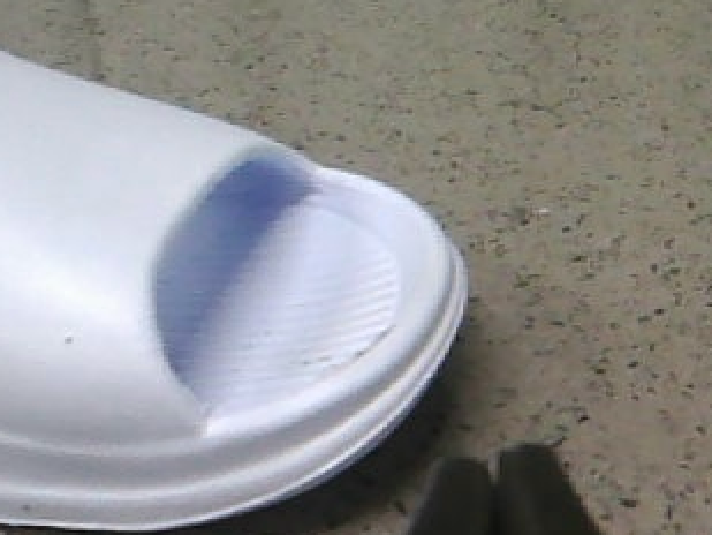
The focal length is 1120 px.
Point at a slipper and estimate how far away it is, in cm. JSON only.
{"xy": [77, 300], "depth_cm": 17.7}
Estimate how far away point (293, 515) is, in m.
0.194
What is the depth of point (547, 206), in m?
0.281
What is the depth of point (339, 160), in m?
0.303
